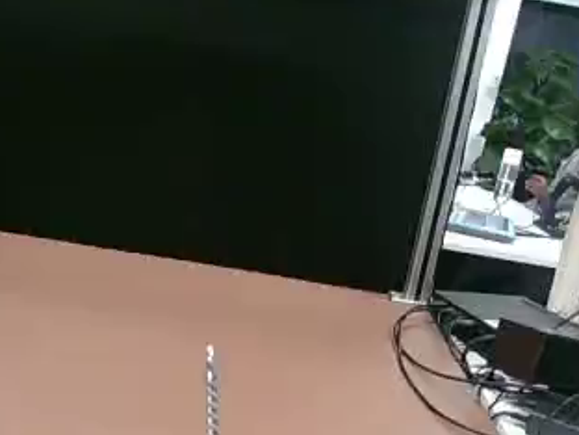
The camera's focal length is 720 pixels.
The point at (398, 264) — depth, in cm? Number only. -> 132.5
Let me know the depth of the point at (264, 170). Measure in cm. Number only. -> 129.9
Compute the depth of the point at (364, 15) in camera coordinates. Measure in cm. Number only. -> 124.8
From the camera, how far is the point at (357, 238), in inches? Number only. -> 51.9
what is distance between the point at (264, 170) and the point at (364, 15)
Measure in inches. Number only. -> 12.0
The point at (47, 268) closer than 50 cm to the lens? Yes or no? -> No.
